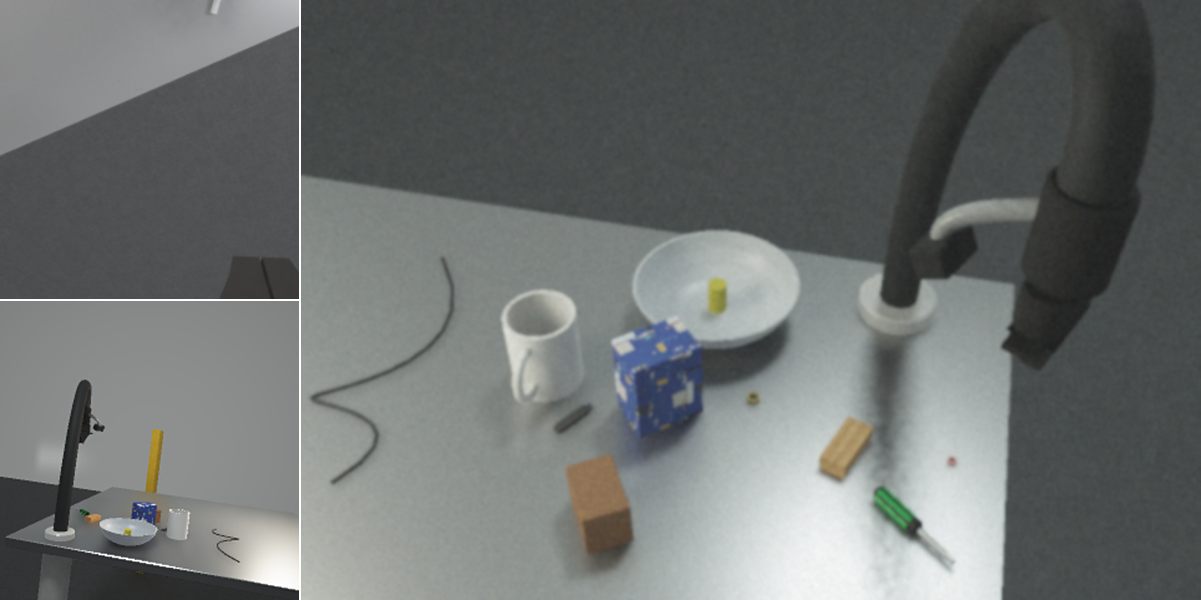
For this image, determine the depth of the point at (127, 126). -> Approximately 120.4 centimeters.
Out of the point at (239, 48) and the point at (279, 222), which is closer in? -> The point at (239, 48), by the look of it.
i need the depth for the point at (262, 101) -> Somewhere near 112.3 centimeters.
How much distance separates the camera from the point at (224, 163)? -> Close to 124.0 centimeters.
